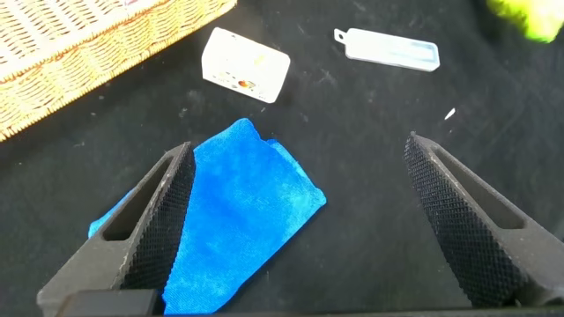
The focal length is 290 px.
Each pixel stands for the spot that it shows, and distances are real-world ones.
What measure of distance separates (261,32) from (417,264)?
30.7 cm

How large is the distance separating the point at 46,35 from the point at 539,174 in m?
0.561

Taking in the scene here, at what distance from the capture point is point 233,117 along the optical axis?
295 mm

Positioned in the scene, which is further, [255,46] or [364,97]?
[364,97]

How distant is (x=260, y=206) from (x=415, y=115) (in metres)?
0.229

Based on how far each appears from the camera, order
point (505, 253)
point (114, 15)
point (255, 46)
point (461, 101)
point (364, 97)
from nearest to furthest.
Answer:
point (505, 253)
point (114, 15)
point (255, 46)
point (364, 97)
point (461, 101)

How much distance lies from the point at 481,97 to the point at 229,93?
0.334 m

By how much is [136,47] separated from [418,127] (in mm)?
321

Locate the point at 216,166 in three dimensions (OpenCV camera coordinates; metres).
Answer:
(-0.050, 0.008, 0.237)

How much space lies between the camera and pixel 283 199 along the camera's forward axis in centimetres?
25.1

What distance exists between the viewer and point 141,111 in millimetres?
278

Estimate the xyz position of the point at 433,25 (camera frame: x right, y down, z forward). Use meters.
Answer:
(0.219, -0.186, 0.395)

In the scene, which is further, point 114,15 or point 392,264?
point 392,264

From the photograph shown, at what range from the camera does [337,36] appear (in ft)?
1.151

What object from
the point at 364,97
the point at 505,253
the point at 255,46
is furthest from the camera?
the point at 364,97

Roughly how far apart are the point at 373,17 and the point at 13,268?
1.510ft

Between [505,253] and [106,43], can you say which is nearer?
[505,253]

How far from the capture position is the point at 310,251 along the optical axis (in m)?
0.275

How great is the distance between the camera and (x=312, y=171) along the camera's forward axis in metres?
0.297

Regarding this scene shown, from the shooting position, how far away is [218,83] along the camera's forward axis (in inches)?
11.86

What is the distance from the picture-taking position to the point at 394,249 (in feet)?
0.962

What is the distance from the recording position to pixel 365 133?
1.059ft

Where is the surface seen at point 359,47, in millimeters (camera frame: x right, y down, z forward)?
(100, -132, 342)
